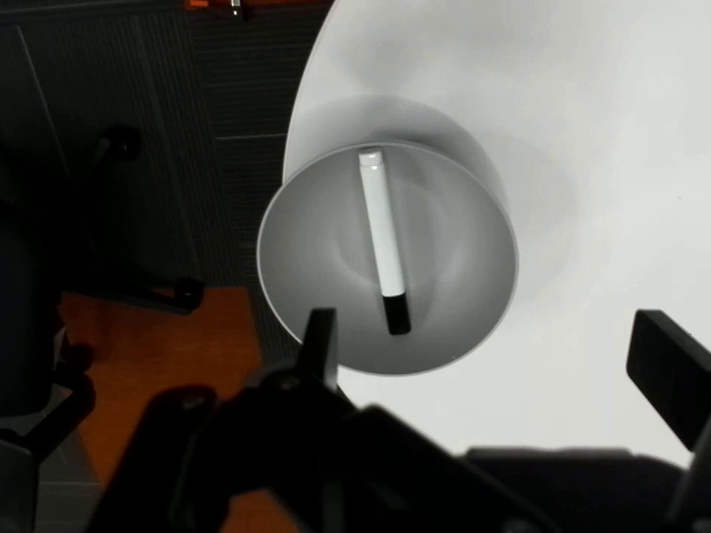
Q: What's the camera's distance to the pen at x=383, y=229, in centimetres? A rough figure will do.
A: Approximately 39 centimetres.
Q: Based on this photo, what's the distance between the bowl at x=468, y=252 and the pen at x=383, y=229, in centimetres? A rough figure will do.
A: Approximately 7 centimetres.
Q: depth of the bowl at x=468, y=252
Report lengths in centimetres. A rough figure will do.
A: Approximately 41 centimetres.
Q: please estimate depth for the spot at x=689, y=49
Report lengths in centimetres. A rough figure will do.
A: Approximately 33 centimetres.
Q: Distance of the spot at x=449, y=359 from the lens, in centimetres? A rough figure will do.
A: Approximately 38 centimetres.
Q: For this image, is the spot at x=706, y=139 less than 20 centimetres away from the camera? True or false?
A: False.
